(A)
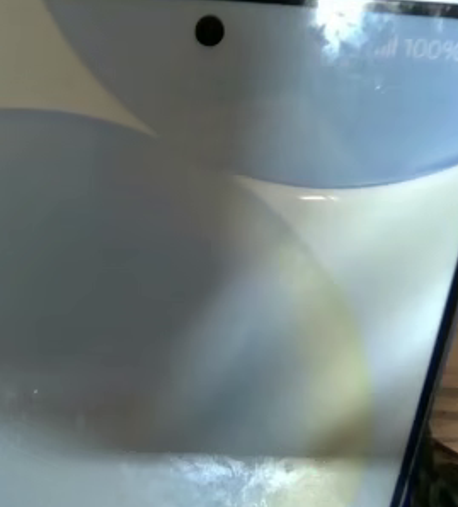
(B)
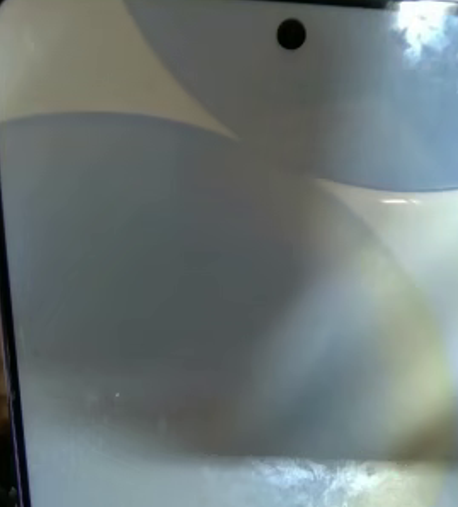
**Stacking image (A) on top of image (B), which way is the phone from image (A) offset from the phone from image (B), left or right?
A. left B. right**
A

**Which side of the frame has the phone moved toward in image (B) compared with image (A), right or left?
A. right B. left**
A

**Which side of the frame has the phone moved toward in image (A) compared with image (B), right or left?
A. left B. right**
A

